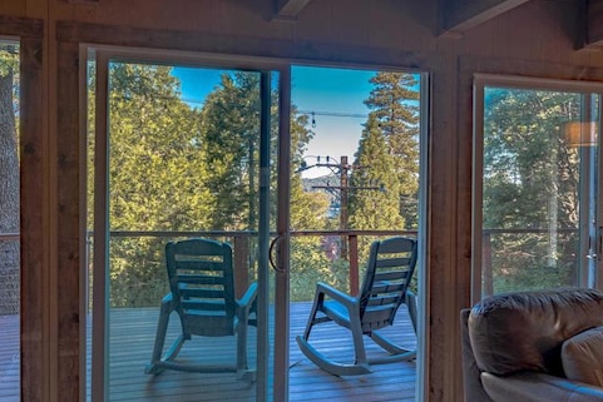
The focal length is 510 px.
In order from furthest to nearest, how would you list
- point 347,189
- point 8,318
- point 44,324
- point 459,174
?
1. point 347,189
2. point 8,318
3. point 459,174
4. point 44,324

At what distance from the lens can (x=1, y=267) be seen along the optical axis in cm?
488

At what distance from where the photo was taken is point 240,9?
2.51 meters

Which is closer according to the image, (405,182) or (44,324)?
(44,324)

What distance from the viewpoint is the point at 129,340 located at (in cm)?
249

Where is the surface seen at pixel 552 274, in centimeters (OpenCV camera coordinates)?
(151, 44, 303)

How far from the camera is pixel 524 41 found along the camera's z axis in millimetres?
2905

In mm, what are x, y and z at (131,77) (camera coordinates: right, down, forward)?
(-801, -585, 2450)

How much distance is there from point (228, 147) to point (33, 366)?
1326 millimetres

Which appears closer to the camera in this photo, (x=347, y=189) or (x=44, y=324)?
(x=44, y=324)

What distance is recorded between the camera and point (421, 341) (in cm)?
282

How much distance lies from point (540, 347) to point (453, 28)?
65.0 inches

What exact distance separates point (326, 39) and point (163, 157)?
3.33 ft

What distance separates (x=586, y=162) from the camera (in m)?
3.02

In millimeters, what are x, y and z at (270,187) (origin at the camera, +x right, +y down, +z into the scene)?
(-156, -70, 2597)

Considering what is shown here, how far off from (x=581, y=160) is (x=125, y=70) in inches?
102

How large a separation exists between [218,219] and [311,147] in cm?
320

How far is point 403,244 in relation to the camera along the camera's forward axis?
375cm

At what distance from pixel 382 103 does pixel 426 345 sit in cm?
375

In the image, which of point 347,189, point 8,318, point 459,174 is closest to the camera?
point 459,174

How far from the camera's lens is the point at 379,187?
5960 mm

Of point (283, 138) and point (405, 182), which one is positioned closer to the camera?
point (283, 138)

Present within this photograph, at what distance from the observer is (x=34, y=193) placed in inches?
91.1
